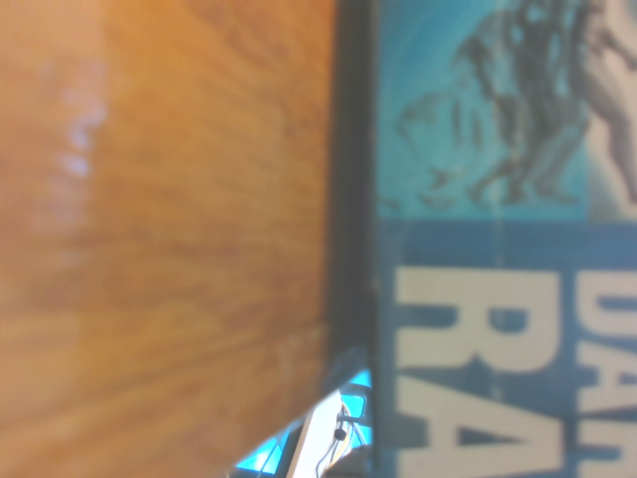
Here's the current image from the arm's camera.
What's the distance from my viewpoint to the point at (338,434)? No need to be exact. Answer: around 122 centimeters
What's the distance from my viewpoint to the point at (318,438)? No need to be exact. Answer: around 110 centimeters
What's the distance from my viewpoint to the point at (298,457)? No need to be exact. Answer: around 98 centimeters
